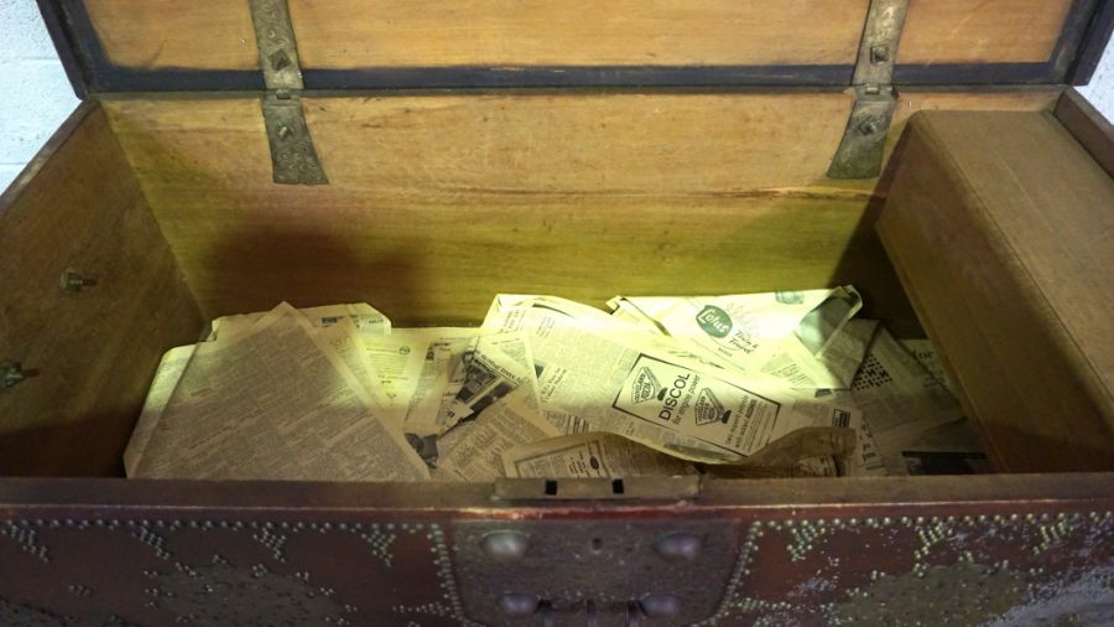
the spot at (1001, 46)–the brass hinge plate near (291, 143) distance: 77.4 centimeters
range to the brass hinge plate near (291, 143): 107.9 centimeters
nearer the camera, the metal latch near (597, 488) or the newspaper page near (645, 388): the metal latch
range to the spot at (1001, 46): 101.3 centimeters
